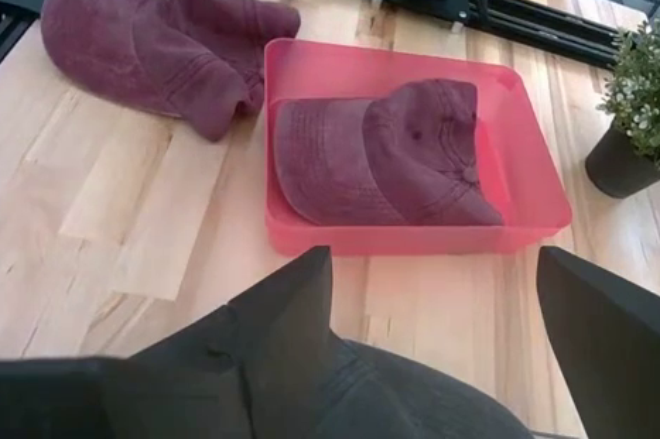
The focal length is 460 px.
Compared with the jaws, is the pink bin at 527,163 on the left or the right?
right
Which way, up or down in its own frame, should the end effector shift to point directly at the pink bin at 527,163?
down
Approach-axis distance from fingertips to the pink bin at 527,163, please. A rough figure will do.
32 cm
